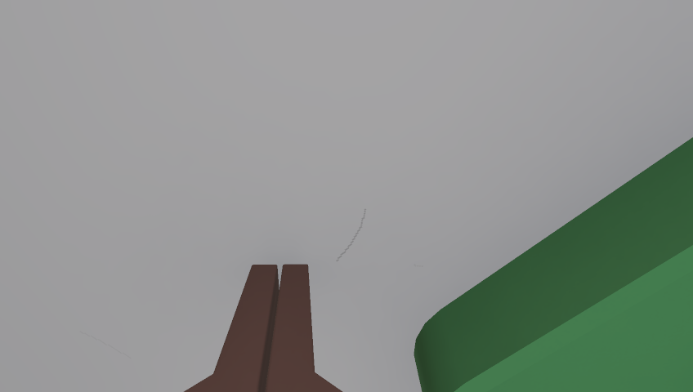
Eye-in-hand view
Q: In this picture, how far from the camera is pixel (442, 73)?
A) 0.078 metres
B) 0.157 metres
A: A) 0.078 metres
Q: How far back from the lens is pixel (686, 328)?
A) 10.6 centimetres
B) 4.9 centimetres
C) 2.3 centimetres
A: A) 10.6 centimetres
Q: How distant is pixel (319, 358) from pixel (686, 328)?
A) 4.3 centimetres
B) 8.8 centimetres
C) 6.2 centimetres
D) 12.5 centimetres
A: B) 8.8 centimetres
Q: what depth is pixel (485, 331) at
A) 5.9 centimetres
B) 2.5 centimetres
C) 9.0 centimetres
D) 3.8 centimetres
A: C) 9.0 centimetres
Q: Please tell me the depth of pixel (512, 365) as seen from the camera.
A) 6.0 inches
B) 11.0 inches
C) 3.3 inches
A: C) 3.3 inches
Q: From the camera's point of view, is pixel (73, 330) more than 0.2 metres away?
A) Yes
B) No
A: B) No
